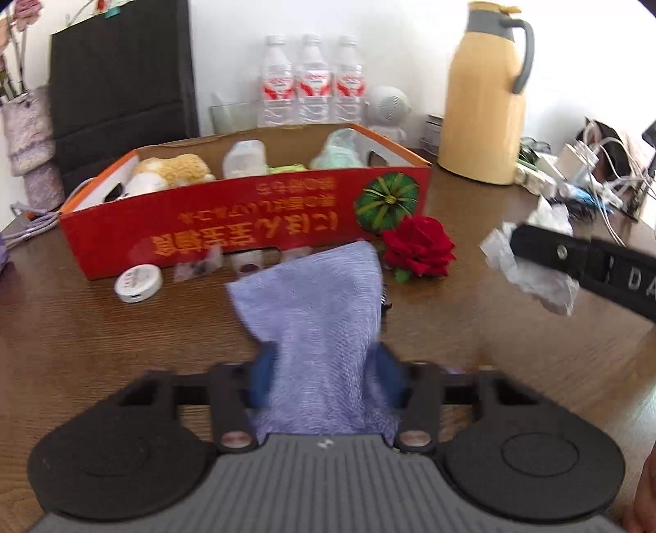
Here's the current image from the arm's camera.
Camera distance of the red box near <245, 229>?
A) 42.4 centimetres
B) 23.6 centimetres
Answer:
B
How far from the spot at pixel <218, 196> is the spot at pixel <111, 260>?
A) 109.0 centimetres
B) 24.5 centimetres
C) 11.6 centimetres
D) 51.7 centimetres
Answer:
C
So how far away from us is the spot at pixel <297, 23> in this picture?
A) 9.3 centimetres
B) 19.5 centimetres
C) 40.9 centimetres
Answer:
C
What distance separates the spot at pixel <111, 260> from the camera?
A) 99.8 centimetres
B) 46.7 centimetres
C) 10.2 centimetres
D) 21.8 centimetres
Answer:
D
Is the spot at pixel <218, 196> or the spot at pixel <573, 214> the nearer one?
A) the spot at pixel <218, 196>
B) the spot at pixel <573, 214>
Answer:
A
Which of the spot at pixel <500, 361> and the spot at pixel <484, 36> is the camera farther from?
A) the spot at pixel <500, 361>
B) the spot at pixel <484, 36>
Answer:
B
please estimate depth for the spot at pixel <439, 288>
A) 13.0 centimetres
B) 22.3 centimetres
Answer:
B
